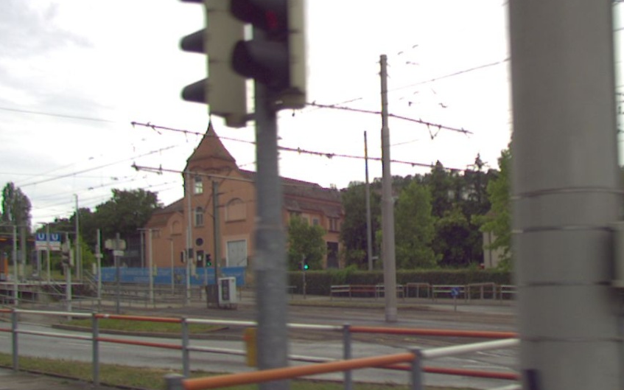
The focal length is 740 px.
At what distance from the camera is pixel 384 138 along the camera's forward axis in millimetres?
25823

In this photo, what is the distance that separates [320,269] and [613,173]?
63269 mm

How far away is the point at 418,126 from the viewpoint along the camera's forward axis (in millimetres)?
27205

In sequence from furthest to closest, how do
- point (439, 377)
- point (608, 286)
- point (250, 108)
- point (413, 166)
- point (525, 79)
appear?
point (413, 166)
point (439, 377)
point (250, 108)
point (525, 79)
point (608, 286)

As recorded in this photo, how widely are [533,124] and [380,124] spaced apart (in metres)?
22.7

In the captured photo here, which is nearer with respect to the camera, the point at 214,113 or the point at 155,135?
the point at 214,113

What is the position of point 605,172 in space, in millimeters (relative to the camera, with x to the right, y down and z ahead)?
(1283, -99, 3136)

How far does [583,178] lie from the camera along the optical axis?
317cm

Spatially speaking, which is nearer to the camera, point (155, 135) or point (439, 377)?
point (439, 377)

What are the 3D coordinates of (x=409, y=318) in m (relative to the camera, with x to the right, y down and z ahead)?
(4.00, 4.85, 29.14)

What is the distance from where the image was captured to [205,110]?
3.92 meters

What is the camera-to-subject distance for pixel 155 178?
28.5 meters

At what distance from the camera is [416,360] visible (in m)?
13.8

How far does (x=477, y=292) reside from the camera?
44.0 m

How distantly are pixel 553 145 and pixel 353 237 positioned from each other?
68056mm

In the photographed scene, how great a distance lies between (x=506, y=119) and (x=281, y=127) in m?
1.13

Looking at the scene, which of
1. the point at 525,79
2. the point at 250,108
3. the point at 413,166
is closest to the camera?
the point at 525,79

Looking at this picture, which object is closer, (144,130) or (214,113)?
(214,113)

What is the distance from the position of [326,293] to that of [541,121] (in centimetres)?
5337

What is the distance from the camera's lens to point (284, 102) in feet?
12.0

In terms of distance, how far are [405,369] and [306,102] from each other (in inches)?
366

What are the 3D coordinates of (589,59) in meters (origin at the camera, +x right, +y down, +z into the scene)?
(1.23, -0.58, 3.23)

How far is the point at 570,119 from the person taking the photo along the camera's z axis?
322 cm
